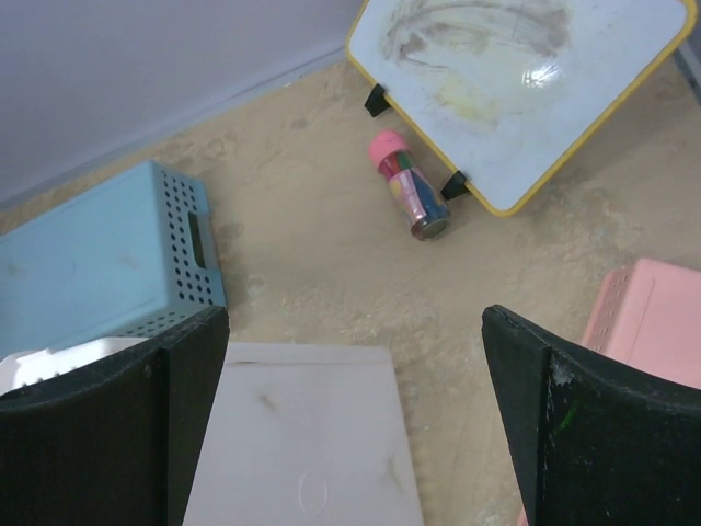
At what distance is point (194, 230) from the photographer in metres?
0.526

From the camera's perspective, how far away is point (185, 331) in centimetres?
11.8

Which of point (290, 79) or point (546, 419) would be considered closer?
point (546, 419)

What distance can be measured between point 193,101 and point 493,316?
60.2cm

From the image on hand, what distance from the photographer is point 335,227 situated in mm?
500

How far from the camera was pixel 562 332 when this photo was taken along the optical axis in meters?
0.398

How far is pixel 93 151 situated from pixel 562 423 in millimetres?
757

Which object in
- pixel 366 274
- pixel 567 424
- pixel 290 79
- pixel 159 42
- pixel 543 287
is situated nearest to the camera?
pixel 567 424

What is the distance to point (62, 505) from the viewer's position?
0.231 feet

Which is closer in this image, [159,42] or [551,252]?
[551,252]

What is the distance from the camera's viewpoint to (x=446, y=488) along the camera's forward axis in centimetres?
39.8

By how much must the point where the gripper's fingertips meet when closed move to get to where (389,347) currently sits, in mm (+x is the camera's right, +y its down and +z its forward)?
(34, 66, 296)

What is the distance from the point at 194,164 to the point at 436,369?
1.396 feet

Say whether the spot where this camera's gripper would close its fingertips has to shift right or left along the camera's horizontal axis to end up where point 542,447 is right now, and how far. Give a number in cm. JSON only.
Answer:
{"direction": "right", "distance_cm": 4.6}

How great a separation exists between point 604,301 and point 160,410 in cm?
38.5

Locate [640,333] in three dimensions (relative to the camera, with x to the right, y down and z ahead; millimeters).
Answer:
(204, 47, 307)

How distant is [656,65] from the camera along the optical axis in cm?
30.8

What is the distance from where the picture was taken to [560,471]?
94mm

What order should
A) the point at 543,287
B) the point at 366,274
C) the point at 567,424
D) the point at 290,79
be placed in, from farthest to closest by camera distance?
the point at 290,79 > the point at 366,274 > the point at 543,287 > the point at 567,424

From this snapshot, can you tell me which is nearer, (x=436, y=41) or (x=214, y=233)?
(x=436, y=41)

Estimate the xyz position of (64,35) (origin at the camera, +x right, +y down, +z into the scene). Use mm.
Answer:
(-338, -268, 489)

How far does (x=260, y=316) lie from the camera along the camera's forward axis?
503mm

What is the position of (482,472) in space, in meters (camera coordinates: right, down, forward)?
(0.114, 0.187, 0.391)

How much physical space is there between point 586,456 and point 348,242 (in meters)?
0.416

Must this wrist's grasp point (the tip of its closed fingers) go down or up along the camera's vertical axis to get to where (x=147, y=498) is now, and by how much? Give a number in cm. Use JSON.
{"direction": "down", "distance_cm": 3.5}

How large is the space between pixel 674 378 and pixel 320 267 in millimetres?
338

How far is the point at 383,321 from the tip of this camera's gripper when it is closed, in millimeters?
309
